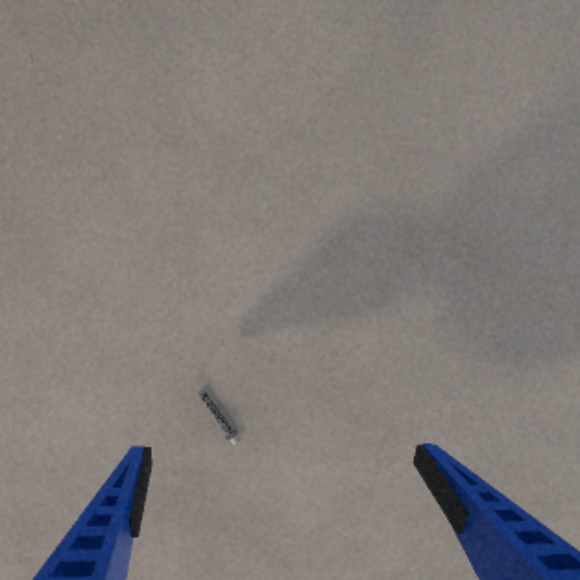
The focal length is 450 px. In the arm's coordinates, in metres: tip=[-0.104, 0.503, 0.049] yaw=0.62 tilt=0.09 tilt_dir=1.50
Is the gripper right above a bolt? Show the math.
Bolt: pixel (220, 420)
Spot straight below the gripper: (254, 372)
Offset right in the picture ~ -0.013 m
Offset up in the picture ~ -0.018 m
Picture right, in the arm's axes = (cos(yaw), sin(yaw)) = (cos(0.62), sin(0.62)) = (0.814, 0.581)
Picture up, in the arm's axes = (-sin(yaw), cos(yaw)) = (-0.581, 0.814)
Move = offset right * picture right + offset up * picture up = -0.013 * (0.814, 0.581) + (-0.018) * (-0.581, 0.814) = (0.000, -0.022) m
Goal = tip + move = (-0.104, 0.503) + (0.000, -0.022) = (-0.104, 0.481) m
Distance to move = sqrt(0.000**2 + (-0.022)**2) = 0.022 m
Lined up (within 0.02 m)? 0.022 >= 0.02, so no
